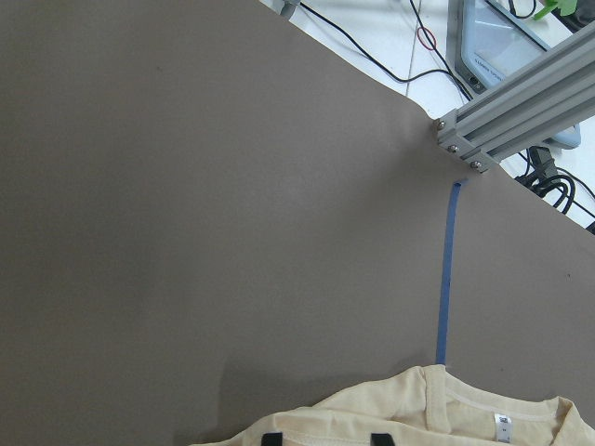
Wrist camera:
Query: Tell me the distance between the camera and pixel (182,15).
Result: 12.5 inches.
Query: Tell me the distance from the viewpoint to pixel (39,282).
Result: 8.6 inches.
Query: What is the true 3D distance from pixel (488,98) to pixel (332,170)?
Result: 6.4 inches.
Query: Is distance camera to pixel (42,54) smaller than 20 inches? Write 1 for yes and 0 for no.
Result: 1
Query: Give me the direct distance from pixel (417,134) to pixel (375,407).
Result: 9.8 inches.
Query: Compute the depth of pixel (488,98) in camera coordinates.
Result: 15.0 inches.
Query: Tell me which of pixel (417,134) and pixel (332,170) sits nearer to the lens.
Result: Pixel (332,170).
